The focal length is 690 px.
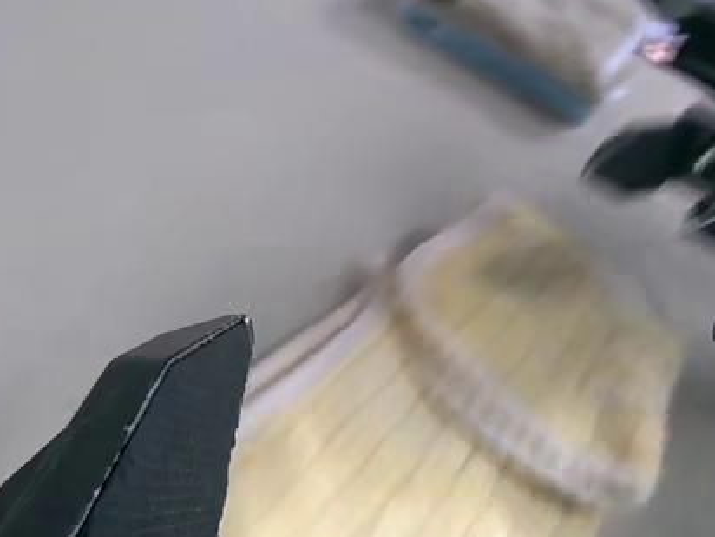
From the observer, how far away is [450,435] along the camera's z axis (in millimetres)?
230

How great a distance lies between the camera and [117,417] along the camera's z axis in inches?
2.71

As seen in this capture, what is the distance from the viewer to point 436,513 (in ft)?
0.662

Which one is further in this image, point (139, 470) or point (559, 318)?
point (559, 318)

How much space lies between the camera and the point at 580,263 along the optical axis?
345mm

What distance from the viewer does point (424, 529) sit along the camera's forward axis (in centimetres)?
19.6

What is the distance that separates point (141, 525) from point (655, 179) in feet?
0.790

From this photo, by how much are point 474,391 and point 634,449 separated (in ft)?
0.212

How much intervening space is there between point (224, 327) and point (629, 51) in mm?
453

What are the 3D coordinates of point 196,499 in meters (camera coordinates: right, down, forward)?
(-0.019, 0.027, 0.081)

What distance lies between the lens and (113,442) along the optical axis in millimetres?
66

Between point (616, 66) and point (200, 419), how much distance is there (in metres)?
0.446

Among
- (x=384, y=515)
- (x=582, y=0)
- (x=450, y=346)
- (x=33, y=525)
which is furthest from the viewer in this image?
(x=582, y=0)

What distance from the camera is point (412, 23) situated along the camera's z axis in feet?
1.658

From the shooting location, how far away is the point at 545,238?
1.140 feet

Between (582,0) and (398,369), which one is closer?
(398,369)

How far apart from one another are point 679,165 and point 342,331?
0.149 metres

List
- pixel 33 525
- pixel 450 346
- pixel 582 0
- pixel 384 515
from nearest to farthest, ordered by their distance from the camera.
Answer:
pixel 33 525
pixel 384 515
pixel 450 346
pixel 582 0

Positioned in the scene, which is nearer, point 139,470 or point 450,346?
point 139,470

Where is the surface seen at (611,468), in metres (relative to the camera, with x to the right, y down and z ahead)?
(0.091, 0.072, 0.235)

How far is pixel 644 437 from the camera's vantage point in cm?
25.1

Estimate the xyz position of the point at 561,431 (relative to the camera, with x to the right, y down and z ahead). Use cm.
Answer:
(7.5, 6.0, 24.3)
